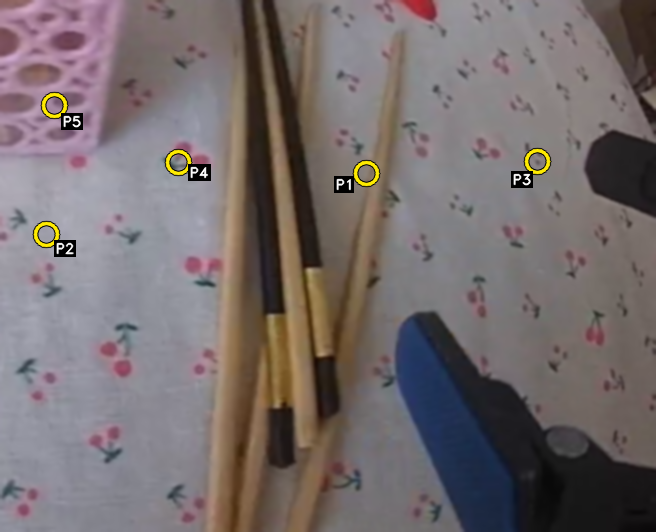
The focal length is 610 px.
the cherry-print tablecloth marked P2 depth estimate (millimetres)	178
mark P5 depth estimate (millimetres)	160
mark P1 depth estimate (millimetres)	239
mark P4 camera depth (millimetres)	206
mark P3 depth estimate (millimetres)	286
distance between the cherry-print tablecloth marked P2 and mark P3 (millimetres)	227
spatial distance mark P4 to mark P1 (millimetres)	76
